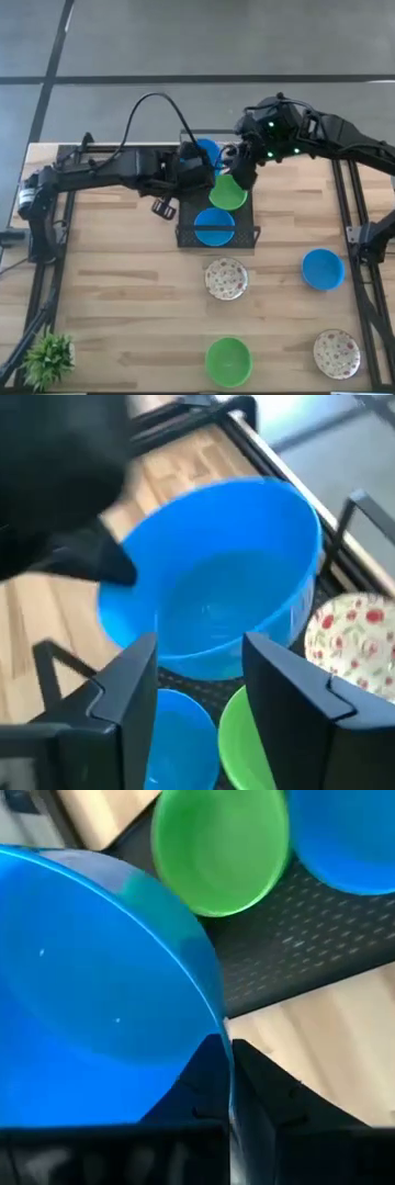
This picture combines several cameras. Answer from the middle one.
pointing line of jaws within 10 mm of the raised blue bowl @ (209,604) no
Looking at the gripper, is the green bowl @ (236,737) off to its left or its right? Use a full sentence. Compared with the jaws, the green bowl @ (236,737) is off to the right.
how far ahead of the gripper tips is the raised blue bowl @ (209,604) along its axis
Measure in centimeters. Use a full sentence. Along the gripper's pointing direction, the raised blue bowl @ (209,604) lies ahead of the fingertips by 10.4 cm.
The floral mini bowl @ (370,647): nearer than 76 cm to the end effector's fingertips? yes
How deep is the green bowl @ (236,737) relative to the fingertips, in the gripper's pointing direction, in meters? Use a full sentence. The along-axis distance from the fingertips to the green bowl @ (236,737) works out to 0.189 m.
